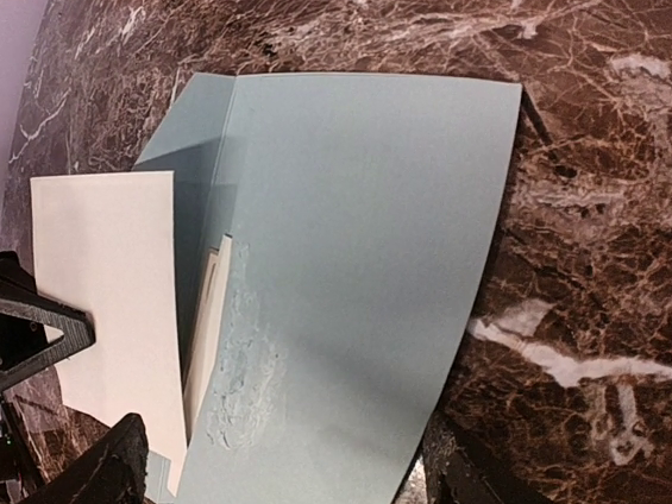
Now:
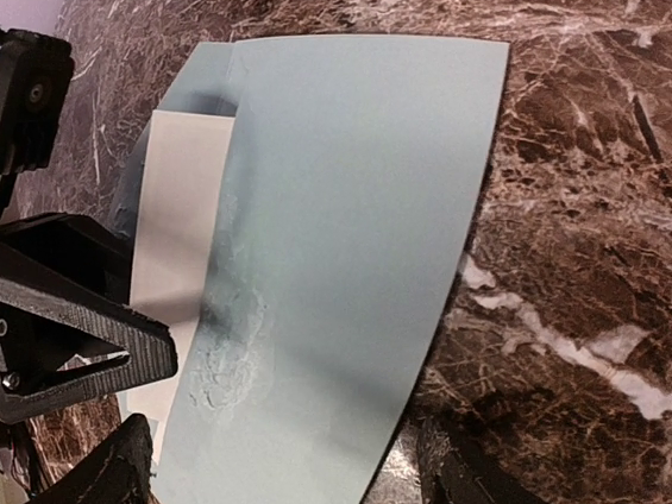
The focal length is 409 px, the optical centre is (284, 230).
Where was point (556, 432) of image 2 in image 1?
[477, 405]
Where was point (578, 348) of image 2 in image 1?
[486, 325]
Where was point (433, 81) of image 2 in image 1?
[341, 98]
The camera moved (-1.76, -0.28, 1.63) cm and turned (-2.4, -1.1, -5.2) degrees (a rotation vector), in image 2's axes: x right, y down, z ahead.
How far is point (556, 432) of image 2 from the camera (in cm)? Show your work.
In image 1: (477, 405)
Lens distortion: too large to triangulate
Depth ≈ 7.3 cm
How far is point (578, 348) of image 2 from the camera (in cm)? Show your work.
In image 1: (486, 325)
Lens distortion: too large to triangulate
Depth ≈ 7.3 cm
